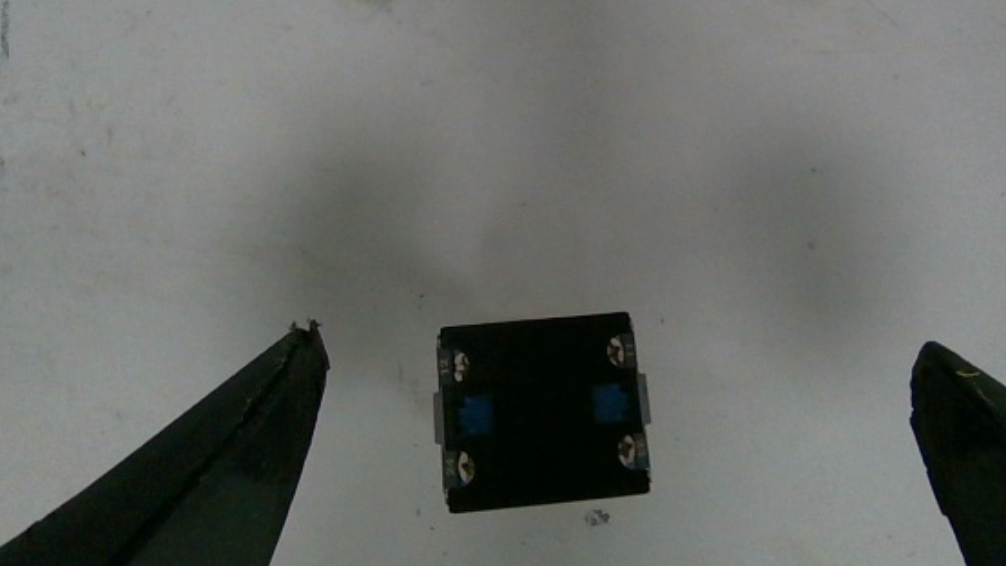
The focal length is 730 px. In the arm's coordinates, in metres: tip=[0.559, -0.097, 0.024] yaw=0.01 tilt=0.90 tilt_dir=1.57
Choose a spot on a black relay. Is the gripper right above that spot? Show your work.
Black relay: pixel (544, 410)
Going straight down, the gripper lands at: (592, 354)
Gap right in the image ≈ -0.008 m
Gap up in the image ≈ -0.009 m
Image right, in the arm's axes = (cos(yaw), sin(yaw)) = (cos(0.01), sin(0.01)) = (1.000, 0.010)
Image up, in the arm's axes = (-sin(yaw), cos(yaw)) = (-0.010, 1.000)
Move = gap right × image right + gap up × image up = -0.008 × (1.000, 0.010) + (-0.009) × (-0.010, 1.000) = (-0.008, -0.009) m
Goal = tip + move = (0.559, -0.097) + (-0.008, -0.009) = (0.551, -0.106) m
Length of the move = √((-0.008)² + (-0.009)²) = 0.012 m
Lined up (within 0.02 m)? 0.012 < 0.02, so yes
